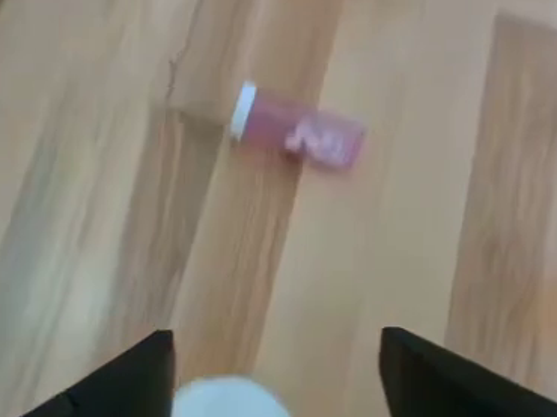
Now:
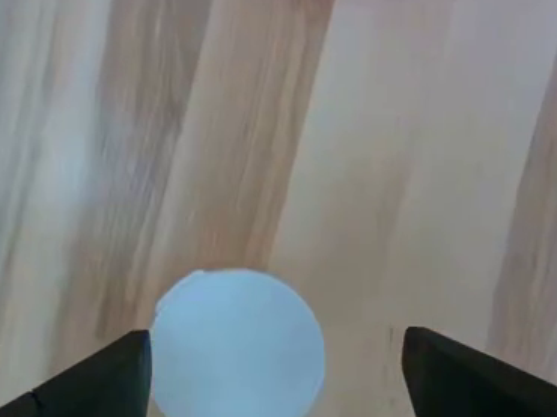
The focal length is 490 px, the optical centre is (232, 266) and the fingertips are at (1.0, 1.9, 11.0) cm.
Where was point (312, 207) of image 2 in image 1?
[287, 333]
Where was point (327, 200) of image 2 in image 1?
[298, 328]
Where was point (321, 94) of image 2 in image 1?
[290, 251]
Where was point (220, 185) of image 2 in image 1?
[213, 316]
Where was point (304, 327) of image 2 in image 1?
out of view
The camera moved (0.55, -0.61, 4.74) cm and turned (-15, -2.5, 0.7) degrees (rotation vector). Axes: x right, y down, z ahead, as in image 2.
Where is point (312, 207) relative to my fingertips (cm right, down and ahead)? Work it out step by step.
In image 1: (287, 333)
Lens distortion: small
With the camera's turn undone = (287, 333) rotated by (15, 2.5, -0.7) degrees = (309, 203)
Shift in y = 203 - 207 = -4 px, too small to triangulate
Depth by eye ≈ 18.7 cm
Right of the camera = (x - centre x) * depth / focal length = (312 - 232) * 18.7 / 490 = 3.1 cm
Down from the camera = (y - centre y) * depth / focal length = (207 - 266) * 18.7 / 490 = -2.3 cm
Offset = (right, down, depth) - fingertips = (3.1, -2.3, 18.7) - (1.0, 1.9, 11.0) = (2.1, -4.2, 7.7) cm
Between the fingers? no
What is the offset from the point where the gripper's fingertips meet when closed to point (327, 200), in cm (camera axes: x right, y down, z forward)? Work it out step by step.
In image 1: (298, 328)
Lens distortion: small
With the camera's turn undone = (298, 328) rotated by (15, 2.5, -0.7) degrees = (320, 198)
Shift in x = 320 - 327 = -7 px, too small to triangulate
Depth by eye ≈ 18.7 cm
Right of the camera = (x - centre x) * depth / focal length = (327 - 232) * 18.7 / 490 = 3.6 cm
Down from the camera = (y - centre y) * depth / focal length = (200 - 266) * 18.7 / 490 = -2.5 cm
Offset = (right, down, depth) - fingertips = (3.6, -2.5, 18.7) - (1.0, 1.9, 11.0) = (2.6, -4.4, 7.7) cm
Between the fingers? no
